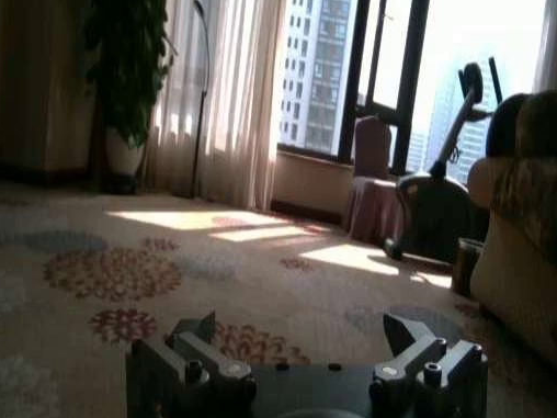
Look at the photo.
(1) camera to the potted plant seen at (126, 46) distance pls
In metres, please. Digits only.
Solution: 2.83
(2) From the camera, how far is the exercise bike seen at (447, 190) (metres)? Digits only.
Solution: 2.87
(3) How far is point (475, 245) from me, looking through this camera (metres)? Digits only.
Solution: 2.22
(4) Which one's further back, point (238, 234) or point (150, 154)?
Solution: point (150, 154)
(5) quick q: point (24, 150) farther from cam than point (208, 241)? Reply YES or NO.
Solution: YES.
